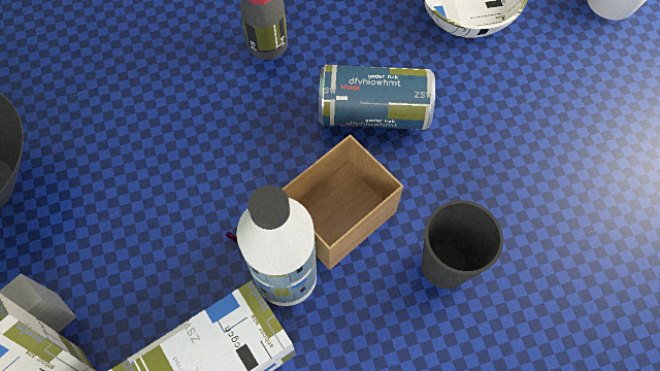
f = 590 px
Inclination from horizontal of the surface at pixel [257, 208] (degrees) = 0 degrees
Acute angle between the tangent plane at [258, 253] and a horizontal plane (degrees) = 65 degrees
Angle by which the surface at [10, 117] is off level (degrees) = 61 degrees
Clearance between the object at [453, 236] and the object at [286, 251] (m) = 0.10 meters
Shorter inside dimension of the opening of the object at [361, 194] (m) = 0.07 meters
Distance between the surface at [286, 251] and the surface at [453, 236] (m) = 0.21 meters
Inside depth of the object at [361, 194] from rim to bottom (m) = 0.07 meters
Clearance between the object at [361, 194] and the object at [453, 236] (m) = 0.04 meters
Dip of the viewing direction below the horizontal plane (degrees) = 66 degrees
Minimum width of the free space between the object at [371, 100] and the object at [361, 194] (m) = 0.03 meters
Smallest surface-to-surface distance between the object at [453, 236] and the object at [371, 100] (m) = 0.12 meters
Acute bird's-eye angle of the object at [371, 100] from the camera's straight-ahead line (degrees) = 87 degrees
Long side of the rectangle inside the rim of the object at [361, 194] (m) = 0.09 meters
